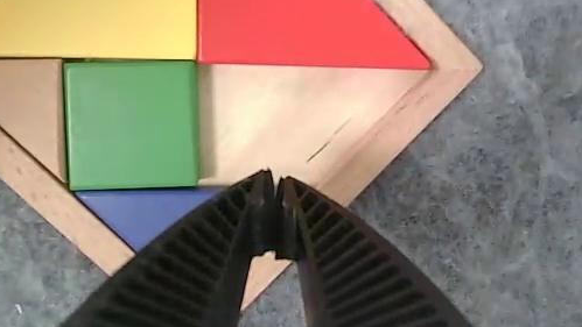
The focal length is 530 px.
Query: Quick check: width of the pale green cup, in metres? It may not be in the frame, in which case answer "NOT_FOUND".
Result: NOT_FOUND
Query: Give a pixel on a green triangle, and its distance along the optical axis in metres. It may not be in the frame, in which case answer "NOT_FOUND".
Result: NOT_FOUND
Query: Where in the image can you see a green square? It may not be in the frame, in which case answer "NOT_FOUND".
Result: (131, 123)
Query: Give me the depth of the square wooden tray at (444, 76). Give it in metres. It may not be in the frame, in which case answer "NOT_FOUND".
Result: about 0.165 m
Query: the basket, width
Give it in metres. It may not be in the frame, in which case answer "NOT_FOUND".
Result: NOT_FOUND
